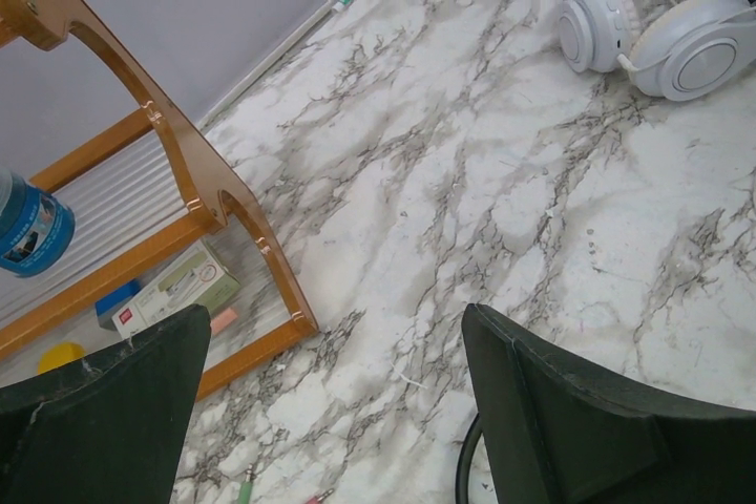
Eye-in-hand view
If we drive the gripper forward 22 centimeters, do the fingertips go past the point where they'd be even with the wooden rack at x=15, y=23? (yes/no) yes
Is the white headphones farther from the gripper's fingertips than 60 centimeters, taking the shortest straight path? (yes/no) no
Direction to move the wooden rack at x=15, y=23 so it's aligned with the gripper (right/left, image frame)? right
